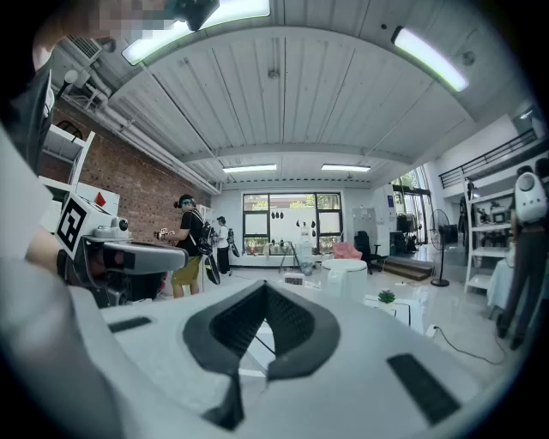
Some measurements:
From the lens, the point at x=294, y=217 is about 4.441 m away.
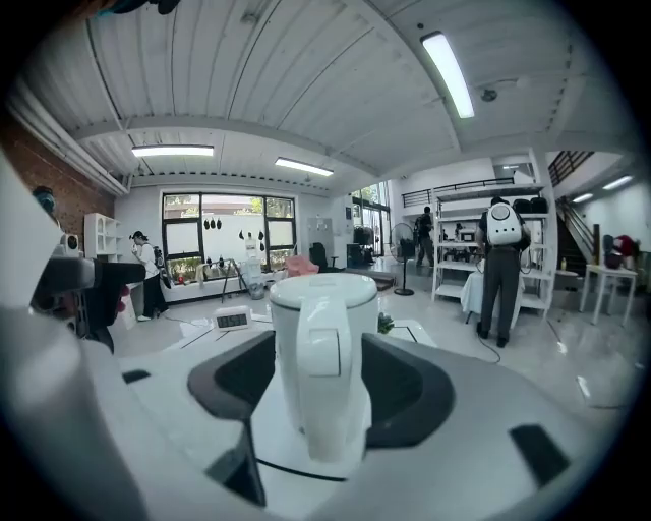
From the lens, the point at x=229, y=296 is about 3.325 m away.
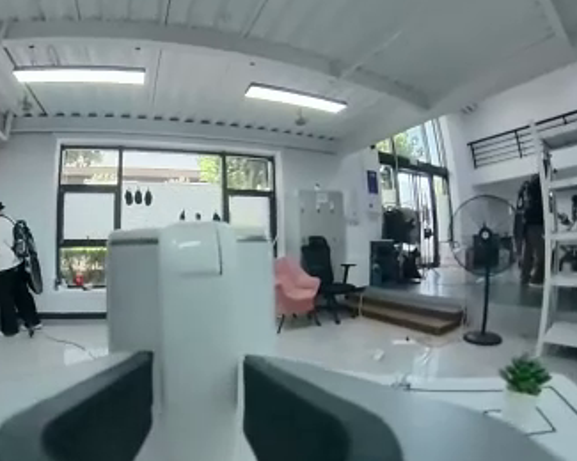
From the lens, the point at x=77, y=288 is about 2.891 m away.
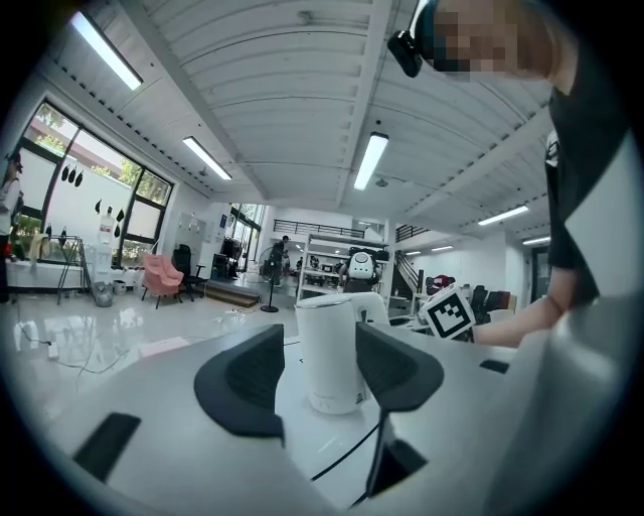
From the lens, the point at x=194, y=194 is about 3.284 m away.
